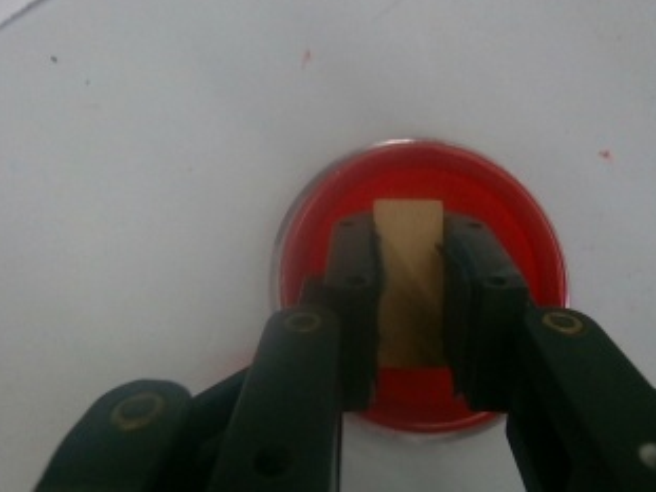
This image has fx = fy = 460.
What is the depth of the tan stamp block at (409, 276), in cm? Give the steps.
Physical size: about 3.5 cm
Endpoints: (408, 199), (411, 368)
Apparent size = sqrt((411 - 408)^2 + (368 - 199)^2) = 169 px
Depth = focal length * physical size / apparent size = 460 * 3.5 / 169 = 9.5 cm
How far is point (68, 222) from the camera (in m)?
0.125
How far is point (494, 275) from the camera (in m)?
0.077
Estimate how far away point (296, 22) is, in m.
0.146
